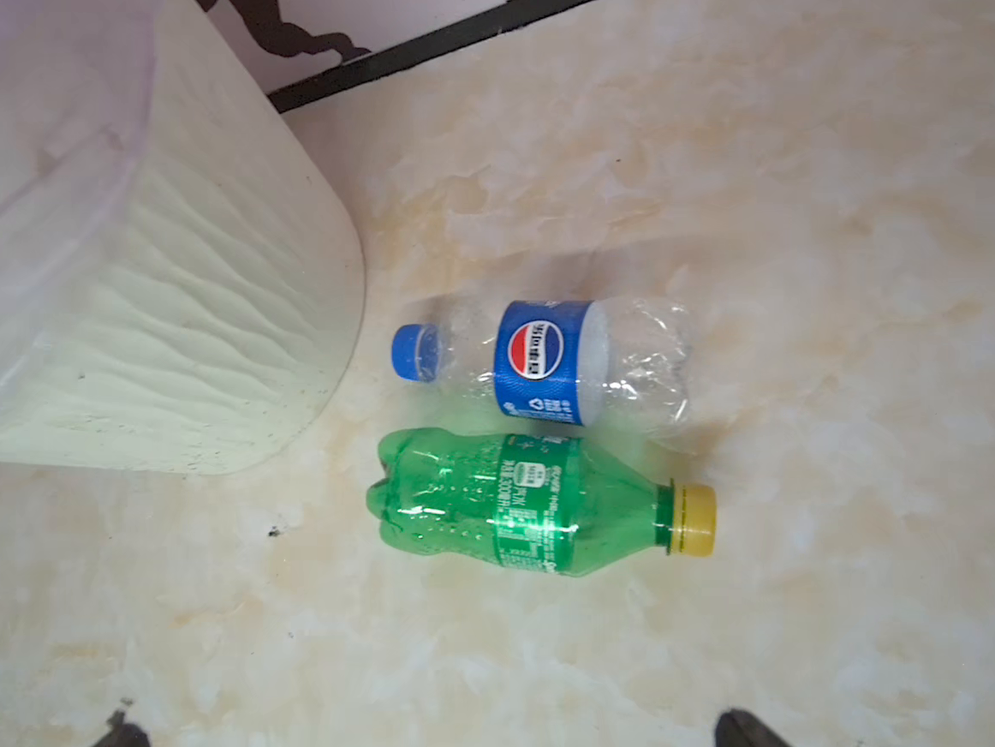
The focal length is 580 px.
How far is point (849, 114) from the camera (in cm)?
29.5
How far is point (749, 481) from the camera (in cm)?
28.1
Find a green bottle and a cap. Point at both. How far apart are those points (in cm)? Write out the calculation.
Green bottle: at (520, 502), depth ≈ 25.7 cm
Cap: at (697, 498), depth ≈ 24.9 cm
Difference in the image plane ≈ 7.6 cm
Depth difference = 25.7 - 24.9 = 0.8 cm
Distance = sqrt(difference in the image plane^2 + depth difference^2) = sqrt(7.6^2 + 0.8^2) = 7.6 cm
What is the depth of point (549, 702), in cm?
29.4
